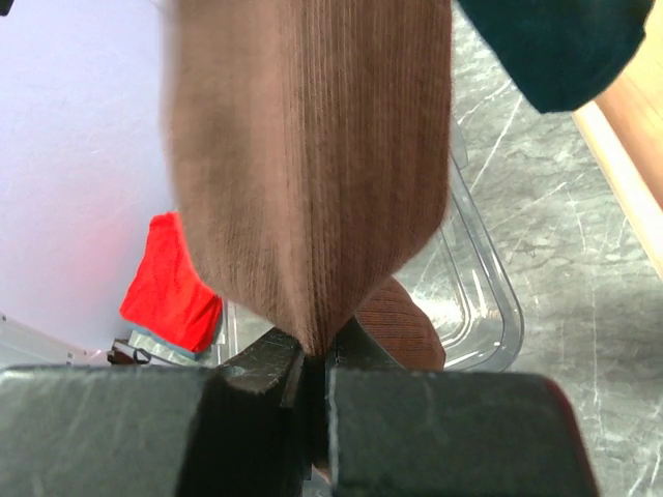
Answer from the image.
**Distance from the spot at (x=362, y=97) to the spot at (x=407, y=149)? Give it in centimeters. Reply in plain English.**
The distance is about 1.6 cm.

**How far away does the spot at (x=145, y=166) sit from the point where this was shot? Give it in centimeters. Reply in plain English.**
Roughly 88.4 cm from the viewpoint.

**Of the two, the spot at (x=96, y=46) and the spot at (x=407, y=149), which is closest to the camera? Reply in plain English.**
The spot at (x=407, y=149), by the look of it.

**Could you estimate how far the spot at (x=494, y=217) is from the camera? Give it in centimeters. Reply in plain English.**
40.3 cm or so.

**camera to the spot at (x=583, y=344) distance pls
Give it in centimeters. Reply in plain English.**
Roughly 31.7 cm from the viewpoint.

**What's the camera depth reading for the spot at (x=362, y=97)? Give it in centimeters. Reply in plain English.**
Its depth is about 8.4 cm.

**What distance separates the spot at (x=98, y=94) from the camera? Give it in centimeters. Reply in plain English.**
I'd say 81.5 cm.

**Please estimate how far the spot at (x=145, y=166) lies from the spot at (x=494, y=217). Give it in centimeters. Reply in plain English.**
Just about 76.6 cm.

